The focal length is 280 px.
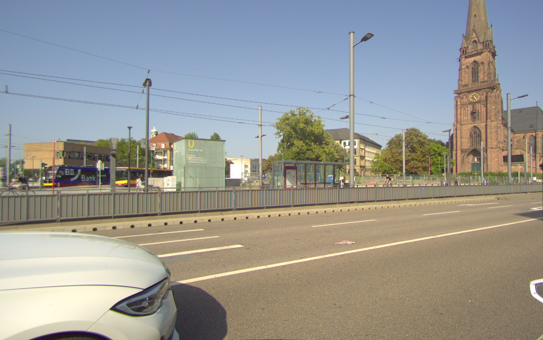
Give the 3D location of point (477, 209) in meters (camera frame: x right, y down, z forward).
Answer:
(9.20, 1.64, 12.57)

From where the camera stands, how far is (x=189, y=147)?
2114 centimetres

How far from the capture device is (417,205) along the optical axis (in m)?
14.9

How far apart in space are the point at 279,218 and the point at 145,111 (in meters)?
6.01

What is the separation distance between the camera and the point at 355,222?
8.84 meters

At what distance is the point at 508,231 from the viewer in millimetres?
7483

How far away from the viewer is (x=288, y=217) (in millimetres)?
10177

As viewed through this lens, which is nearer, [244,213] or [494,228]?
[494,228]

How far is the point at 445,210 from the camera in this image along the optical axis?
12.6 metres

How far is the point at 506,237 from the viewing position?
6.76 metres

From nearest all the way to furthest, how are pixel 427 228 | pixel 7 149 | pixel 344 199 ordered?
pixel 427 228
pixel 344 199
pixel 7 149

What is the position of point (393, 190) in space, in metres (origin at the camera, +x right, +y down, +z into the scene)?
(7.15, 1.06, 16.65)

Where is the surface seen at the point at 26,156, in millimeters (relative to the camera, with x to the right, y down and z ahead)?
(-46222, -2809, 52120)

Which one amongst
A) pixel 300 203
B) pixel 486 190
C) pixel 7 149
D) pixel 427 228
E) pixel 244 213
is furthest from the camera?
pixel 7 149

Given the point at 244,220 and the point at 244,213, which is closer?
the point at 244,220

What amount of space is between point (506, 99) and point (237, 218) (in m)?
28.3

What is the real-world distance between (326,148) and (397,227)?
7193cm

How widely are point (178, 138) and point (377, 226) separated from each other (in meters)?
17.0

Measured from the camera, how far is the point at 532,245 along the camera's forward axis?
5984 mm

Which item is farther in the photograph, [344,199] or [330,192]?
[344,199]

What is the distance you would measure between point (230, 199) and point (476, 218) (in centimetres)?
902

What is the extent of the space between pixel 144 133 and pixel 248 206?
189 inches

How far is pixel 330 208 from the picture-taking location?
43.4ft
